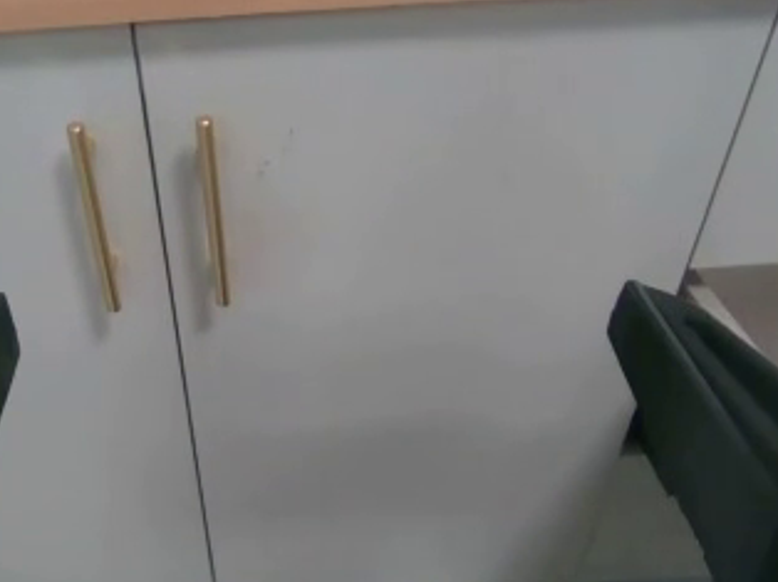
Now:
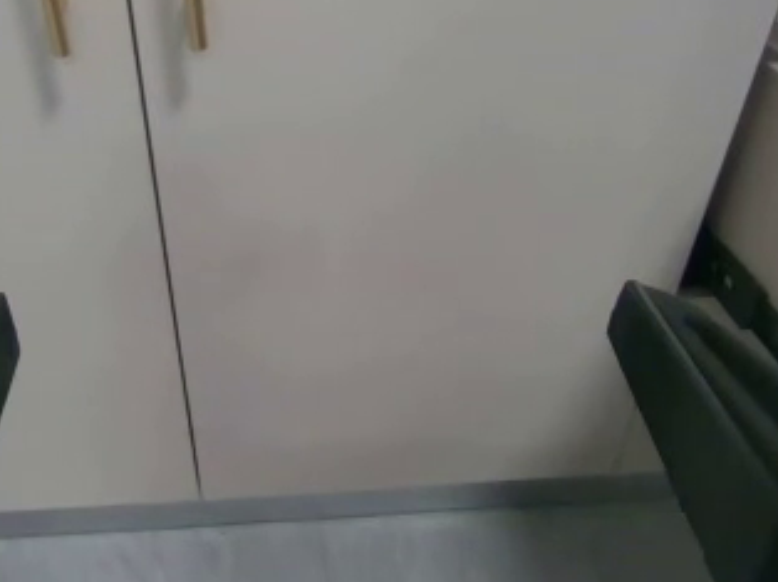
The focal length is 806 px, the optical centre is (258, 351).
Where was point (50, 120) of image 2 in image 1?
[100, 340]
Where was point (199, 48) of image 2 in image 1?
[224, 303]
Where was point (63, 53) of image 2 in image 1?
[113, 305]
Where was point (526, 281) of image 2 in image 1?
[493, 441]
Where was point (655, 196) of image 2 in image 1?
[599, 380]
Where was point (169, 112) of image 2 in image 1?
[197, 333]
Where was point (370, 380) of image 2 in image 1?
[363, 514]
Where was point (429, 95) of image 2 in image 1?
[409, 317]
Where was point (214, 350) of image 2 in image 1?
[230, 496]
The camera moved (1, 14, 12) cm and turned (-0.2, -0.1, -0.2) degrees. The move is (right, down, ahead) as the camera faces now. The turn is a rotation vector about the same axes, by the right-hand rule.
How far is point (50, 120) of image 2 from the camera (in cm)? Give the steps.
Same point in image 1: (100, 340)
Lens distortion: small
With the camera's turn undone = (100, 340) rotated by (0.2, 0.1, 0.2) degrees = (101, 337)
Shift in y = 337 − 120 = 217 px
Pixels from centre = 337 − 351 = -14 px
Depth = (focal length × move down − pixels from centre × move ahead) / shift = (806 × 14 − (-14) × 12) / 217 = (11284 − (-168)) / 217 = 11452 / 217 = 52.8 cm
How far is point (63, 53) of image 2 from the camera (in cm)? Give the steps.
Same point in image 1: (113, 305)
Lens distortion: small
With the camera's turn undone = (113, 305) rotated by (0.2, 0.1, 0.2) degrees = (115, 302)
Shift in y = 302 − 53 = 249 px
Pixels from centre = 302 − 351 = -49 px
Depth = (focal length × move down − pixels from centre × move ahead) / shift = (806 × 14 − (-49) × 12) / 249 = (11284 − (-588)) / 249 = 11872 / 249 = 47.7 cm
